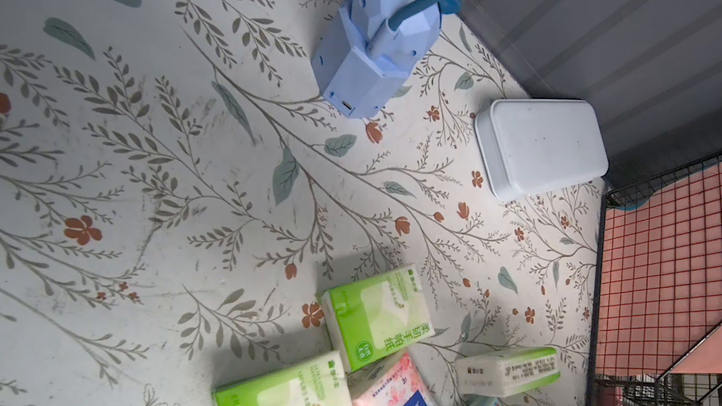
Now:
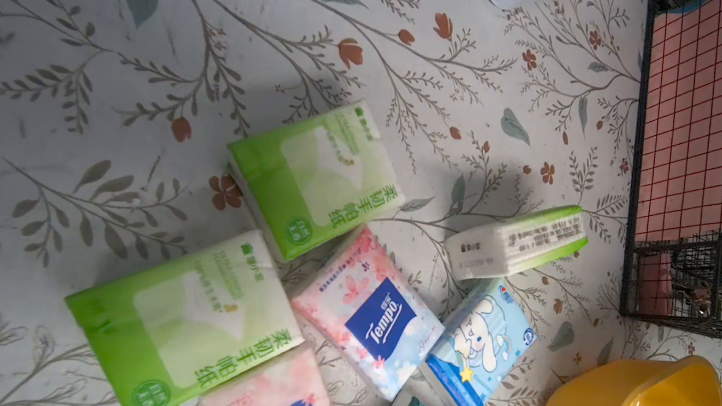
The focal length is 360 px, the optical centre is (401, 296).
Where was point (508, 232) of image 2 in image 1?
[505, 364]
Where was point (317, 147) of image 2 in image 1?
[382, 295]
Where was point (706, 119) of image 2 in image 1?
[643, 290]
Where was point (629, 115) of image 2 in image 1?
[589, 276]
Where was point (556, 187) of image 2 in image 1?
[536, 326]
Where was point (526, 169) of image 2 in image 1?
[514, 311]
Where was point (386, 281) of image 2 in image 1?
[417, 392]
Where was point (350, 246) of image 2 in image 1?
[395, 364]
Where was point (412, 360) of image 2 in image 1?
out of view
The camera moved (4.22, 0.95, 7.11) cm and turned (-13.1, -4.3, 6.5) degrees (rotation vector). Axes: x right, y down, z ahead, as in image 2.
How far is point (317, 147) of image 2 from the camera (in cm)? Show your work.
Match in image 1: (382, 295)
Lens distortion: small, but non-square pixels can throw off triangulation
Depth ≈ 17.0 cm
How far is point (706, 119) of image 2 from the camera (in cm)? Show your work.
Match in image 1: (643, 290)
Lens distortion: small, but non-square pixels can throw off triangulation
Depth ≈ 29.6 cm
